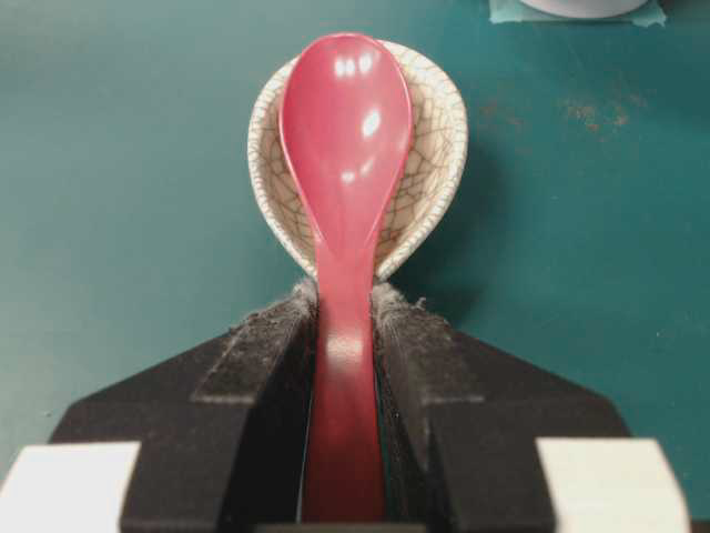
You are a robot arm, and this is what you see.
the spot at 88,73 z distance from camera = 27 centimeters
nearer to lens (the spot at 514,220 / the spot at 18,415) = the spot at 18,415
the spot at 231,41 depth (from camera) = 27 centimeters
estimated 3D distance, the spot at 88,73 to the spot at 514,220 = 16 centimeters
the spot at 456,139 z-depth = 20 centimeters
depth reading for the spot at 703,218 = 22 centimeters
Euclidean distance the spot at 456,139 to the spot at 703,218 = 8 centimeters
